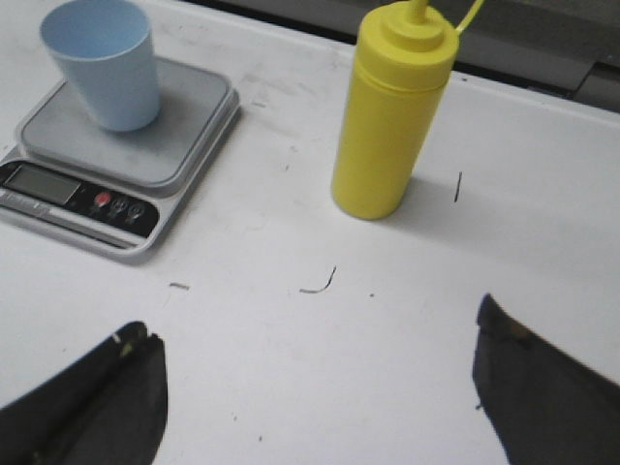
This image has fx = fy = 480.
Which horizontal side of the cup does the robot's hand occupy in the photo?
right
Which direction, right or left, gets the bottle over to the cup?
left
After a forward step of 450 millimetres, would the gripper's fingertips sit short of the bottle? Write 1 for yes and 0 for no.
0
